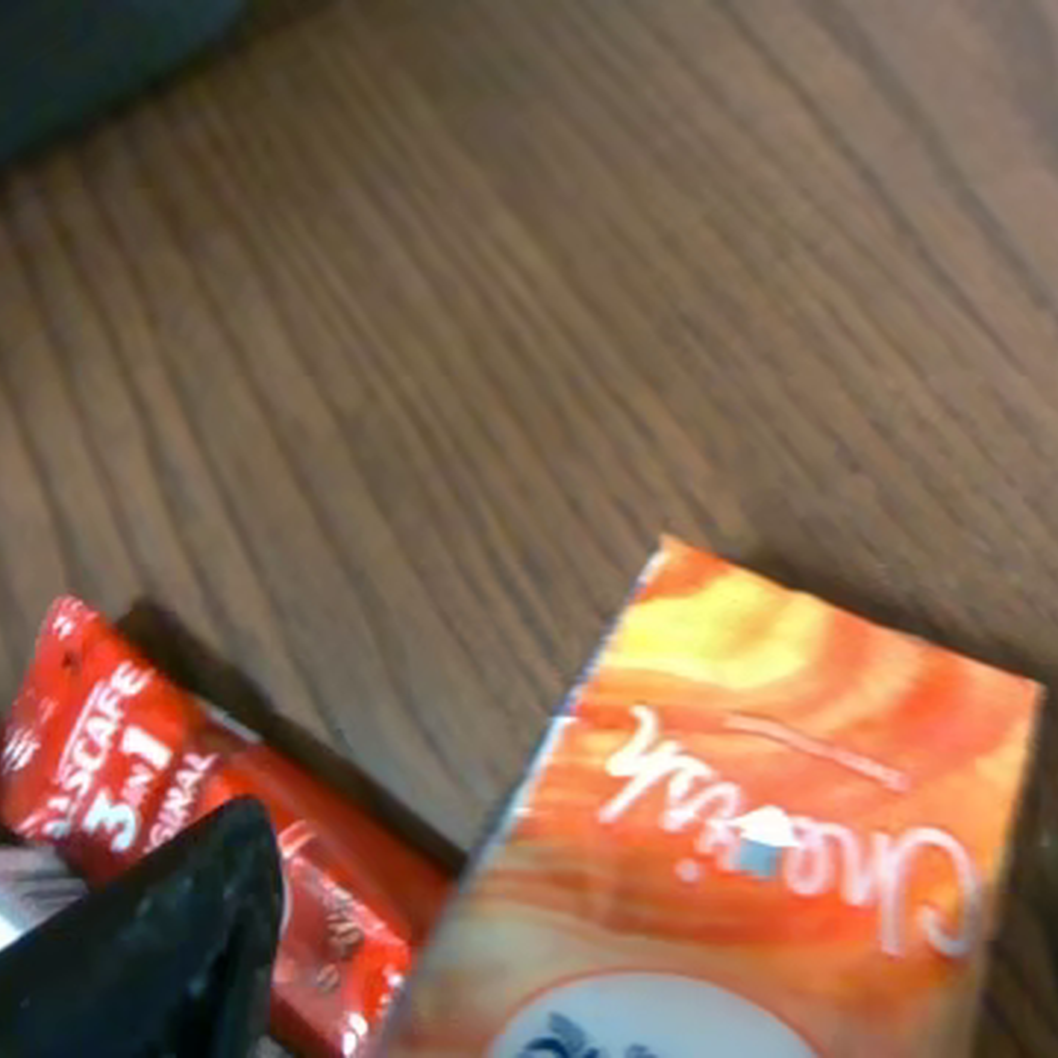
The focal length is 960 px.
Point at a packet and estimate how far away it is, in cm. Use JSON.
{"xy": [727, 897], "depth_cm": 9.2}
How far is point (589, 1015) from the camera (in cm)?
8.6
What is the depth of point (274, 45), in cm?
19.5
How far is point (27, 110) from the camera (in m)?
0.183
